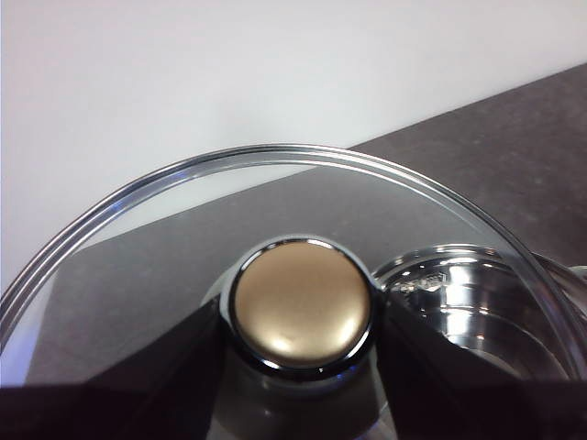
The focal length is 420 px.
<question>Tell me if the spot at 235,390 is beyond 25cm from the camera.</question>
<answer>no</answer>
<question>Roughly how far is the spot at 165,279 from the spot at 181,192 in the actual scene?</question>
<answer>approximately 19.5cm</answer>
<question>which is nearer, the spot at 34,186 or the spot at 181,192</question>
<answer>the spot at 34,186</answer>
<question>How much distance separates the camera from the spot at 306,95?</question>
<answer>approximately 77.5cm</answer>
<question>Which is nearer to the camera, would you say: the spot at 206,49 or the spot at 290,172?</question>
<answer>the spot at 206,49</answer>
